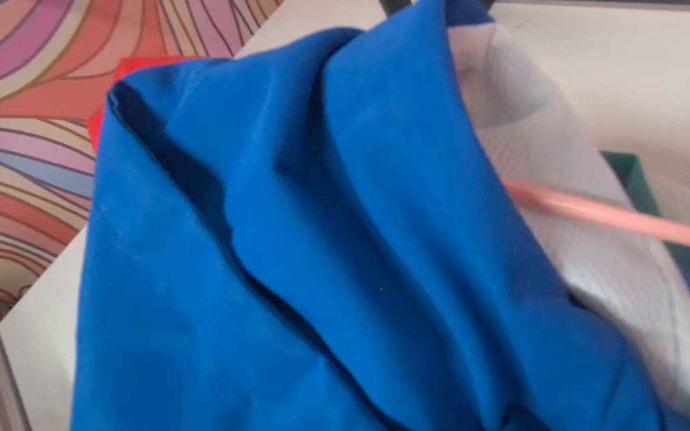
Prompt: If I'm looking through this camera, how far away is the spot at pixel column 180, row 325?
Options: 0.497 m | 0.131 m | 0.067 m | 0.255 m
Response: 0.131 m

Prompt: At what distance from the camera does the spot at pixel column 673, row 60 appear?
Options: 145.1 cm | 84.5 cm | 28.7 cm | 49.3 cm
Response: 28.7 cm

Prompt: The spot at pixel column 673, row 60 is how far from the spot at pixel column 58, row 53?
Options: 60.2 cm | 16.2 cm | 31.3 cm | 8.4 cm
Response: 60.2 cm

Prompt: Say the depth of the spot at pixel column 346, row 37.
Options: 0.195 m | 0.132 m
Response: 0.132 m

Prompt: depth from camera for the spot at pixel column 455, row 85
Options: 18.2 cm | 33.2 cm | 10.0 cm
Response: 10.0 cm

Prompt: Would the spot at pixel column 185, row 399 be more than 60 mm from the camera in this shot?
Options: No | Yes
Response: Yes

